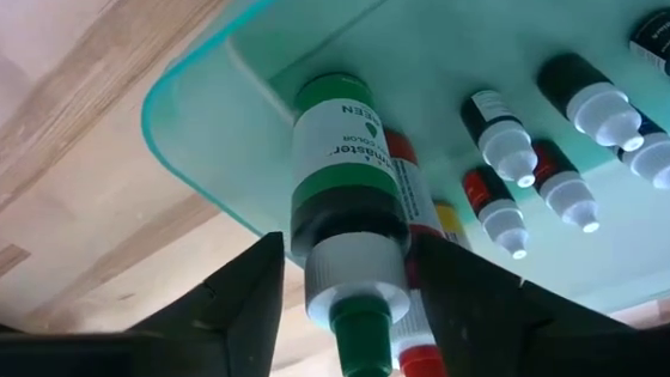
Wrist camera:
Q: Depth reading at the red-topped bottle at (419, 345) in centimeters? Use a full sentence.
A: The camera is separated from the red-topped bottle at (419, 345) by 11.5 cm.
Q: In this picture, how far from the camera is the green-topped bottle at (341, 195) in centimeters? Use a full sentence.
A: The distance between the lens and the green-topped bottle at (341, 195) is 10.3 cm.
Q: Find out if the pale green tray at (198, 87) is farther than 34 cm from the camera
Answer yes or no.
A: No
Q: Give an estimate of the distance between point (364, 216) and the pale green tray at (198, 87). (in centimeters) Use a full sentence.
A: The segment joining point (364, 216) and the pale green tray at (198, 87) has a length of 10.1 cm.
